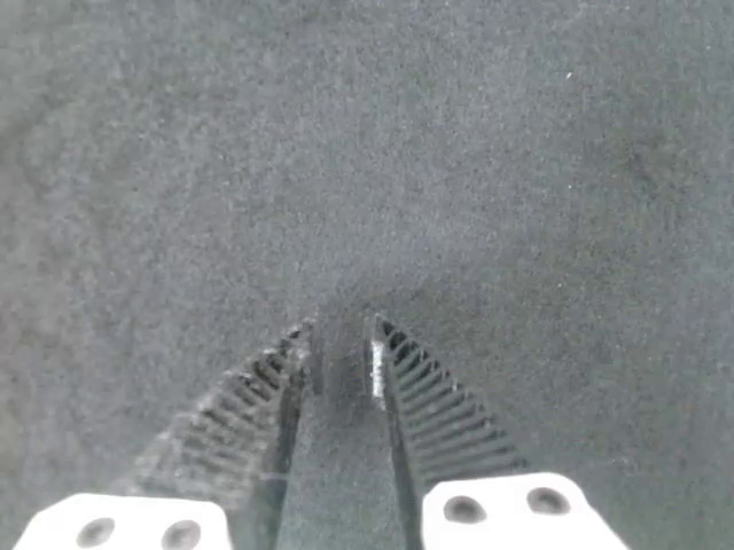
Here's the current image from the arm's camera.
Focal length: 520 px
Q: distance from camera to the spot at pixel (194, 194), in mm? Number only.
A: 136
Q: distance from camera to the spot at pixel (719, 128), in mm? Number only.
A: 155
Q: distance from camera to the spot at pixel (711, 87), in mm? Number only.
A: 154
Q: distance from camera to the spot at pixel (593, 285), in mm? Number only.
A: 151
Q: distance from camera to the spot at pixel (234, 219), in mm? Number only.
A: 137
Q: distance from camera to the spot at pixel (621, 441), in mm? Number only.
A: 153
